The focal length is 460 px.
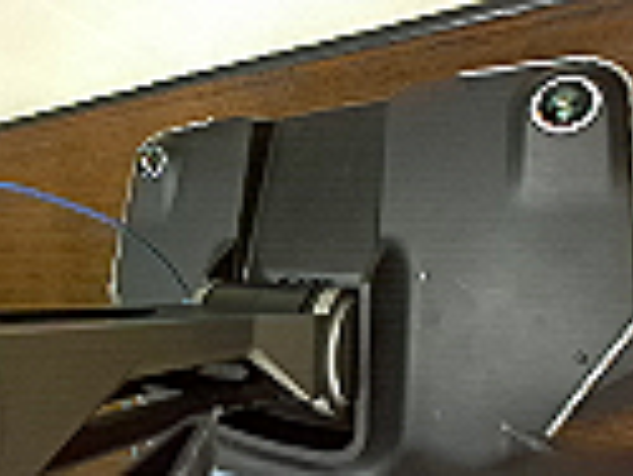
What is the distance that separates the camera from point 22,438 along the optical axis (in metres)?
0.18

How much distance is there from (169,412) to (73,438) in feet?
0.23

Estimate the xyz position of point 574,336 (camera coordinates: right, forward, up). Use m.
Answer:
(0.223, 0.411, -0.086)

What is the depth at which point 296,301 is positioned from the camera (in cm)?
43.2

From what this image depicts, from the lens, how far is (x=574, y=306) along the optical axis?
16.40 inches

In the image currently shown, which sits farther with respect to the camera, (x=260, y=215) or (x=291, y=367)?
(x=260, y=215)

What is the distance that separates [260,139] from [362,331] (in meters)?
0.33

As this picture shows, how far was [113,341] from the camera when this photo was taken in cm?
22.7

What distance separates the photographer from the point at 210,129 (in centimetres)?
65.3

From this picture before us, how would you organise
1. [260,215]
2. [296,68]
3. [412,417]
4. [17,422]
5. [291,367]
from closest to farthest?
[17,422] → [291,367] → [412,417] → [260,215] → [296,68]

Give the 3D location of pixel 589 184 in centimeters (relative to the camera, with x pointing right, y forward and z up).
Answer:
(24.6, 42.9, 4.8)

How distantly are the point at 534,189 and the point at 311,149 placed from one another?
285mm

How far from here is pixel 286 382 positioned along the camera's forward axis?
0.38 meters

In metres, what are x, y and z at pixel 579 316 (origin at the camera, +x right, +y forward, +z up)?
(0.228, 0.413, -0.069)

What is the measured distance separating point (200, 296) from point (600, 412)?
386 millimetres

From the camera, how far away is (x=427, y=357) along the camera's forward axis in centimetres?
45.6

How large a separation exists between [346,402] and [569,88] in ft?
1.18

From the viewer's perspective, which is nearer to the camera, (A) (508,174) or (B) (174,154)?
(A) (508,174)

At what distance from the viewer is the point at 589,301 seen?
0.41 metres

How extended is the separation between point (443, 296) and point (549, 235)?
0.11 meters

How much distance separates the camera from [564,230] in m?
0.43

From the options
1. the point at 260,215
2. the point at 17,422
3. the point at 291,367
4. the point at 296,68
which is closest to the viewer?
the point at 17,422

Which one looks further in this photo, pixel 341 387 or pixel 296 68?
pixel 296 68
